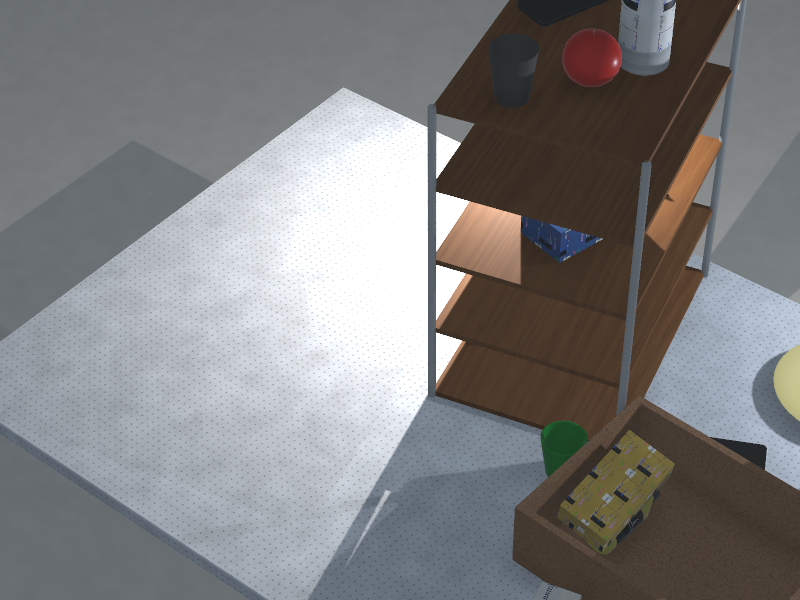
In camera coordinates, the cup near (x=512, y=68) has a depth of 2.50 m.
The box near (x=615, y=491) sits 2.68 m from the camera.
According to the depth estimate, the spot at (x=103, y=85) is 5.00 m from the camera.
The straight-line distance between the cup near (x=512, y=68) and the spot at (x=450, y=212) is 0.81 m.
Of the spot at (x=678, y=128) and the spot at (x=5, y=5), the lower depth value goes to the spot at (x=678, y=128).
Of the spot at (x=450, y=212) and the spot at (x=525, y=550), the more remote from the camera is the spot at (x=450, y=212).
